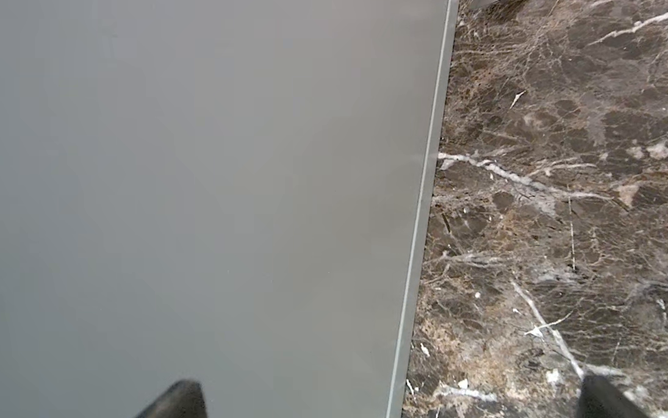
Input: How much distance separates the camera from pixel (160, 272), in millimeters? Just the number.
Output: 161
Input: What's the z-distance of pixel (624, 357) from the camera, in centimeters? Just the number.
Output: 24.1
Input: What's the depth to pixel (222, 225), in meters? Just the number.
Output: 0.181
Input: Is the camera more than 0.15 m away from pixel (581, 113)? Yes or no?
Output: Yes.
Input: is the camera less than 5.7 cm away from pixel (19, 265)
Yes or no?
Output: No.
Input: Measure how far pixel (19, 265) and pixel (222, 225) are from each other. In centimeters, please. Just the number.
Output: 6.7
